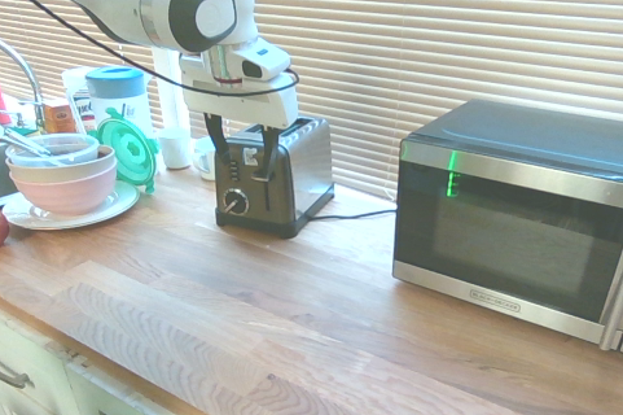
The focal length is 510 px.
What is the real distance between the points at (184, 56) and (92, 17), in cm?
15.8
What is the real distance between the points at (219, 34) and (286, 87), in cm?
12.5
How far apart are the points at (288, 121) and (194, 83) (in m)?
0.169
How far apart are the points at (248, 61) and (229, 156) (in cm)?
21.0
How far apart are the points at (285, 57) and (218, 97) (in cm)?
13.1
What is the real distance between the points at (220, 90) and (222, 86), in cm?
0.8
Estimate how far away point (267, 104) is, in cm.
75.0
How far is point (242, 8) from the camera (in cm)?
68.0
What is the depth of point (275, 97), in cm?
73.3
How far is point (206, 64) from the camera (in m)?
0.727
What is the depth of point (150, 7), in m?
0.595
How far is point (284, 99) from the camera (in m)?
0.729
